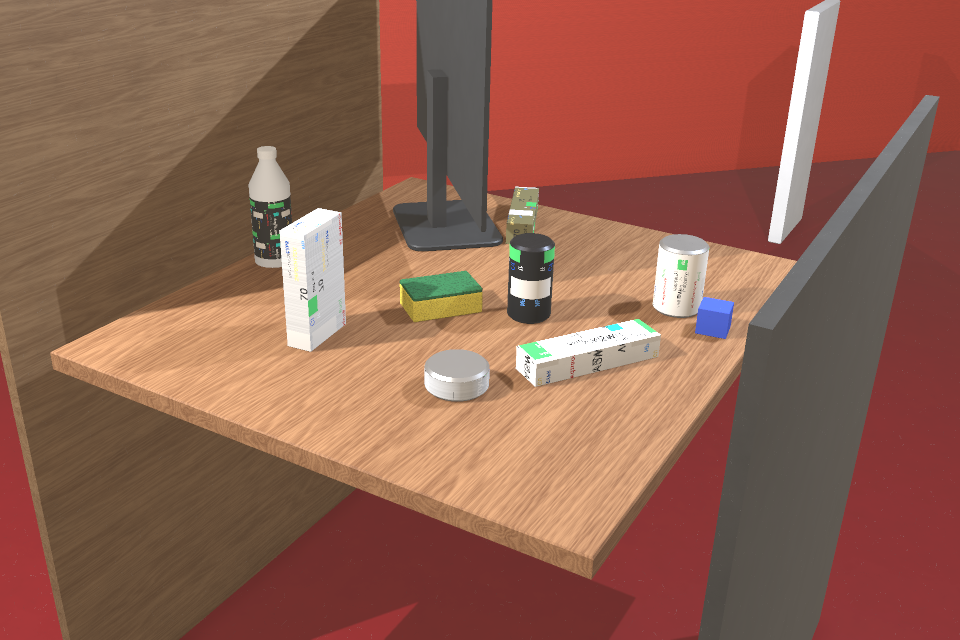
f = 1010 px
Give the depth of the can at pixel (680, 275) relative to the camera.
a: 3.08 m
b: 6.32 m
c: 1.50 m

c

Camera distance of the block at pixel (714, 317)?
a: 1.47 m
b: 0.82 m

a

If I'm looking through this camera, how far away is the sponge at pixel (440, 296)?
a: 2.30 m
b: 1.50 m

b

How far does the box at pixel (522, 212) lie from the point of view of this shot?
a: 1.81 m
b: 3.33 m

a

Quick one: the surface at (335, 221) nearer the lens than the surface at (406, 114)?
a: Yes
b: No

a

